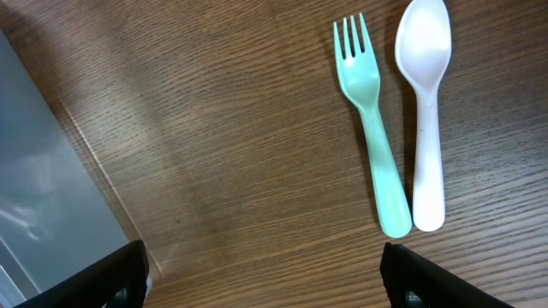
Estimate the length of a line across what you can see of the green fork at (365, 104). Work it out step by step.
Physical size ~ 15.8 cm
Edge pixels: (344, 18), (399, 237)
Apparent size = sqrt((399 - 344)**2 + (237 - 18)**2) = 226 px
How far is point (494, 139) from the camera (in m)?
0.189
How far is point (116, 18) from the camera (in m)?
0.190
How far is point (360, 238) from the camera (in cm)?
21.8
